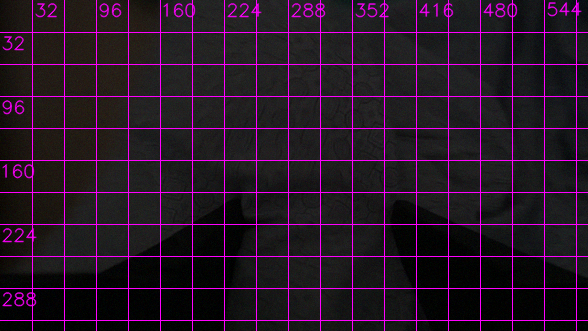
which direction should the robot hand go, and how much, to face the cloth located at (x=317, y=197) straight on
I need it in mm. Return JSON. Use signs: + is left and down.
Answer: {"left_mm": 2, "down_mm": -9}
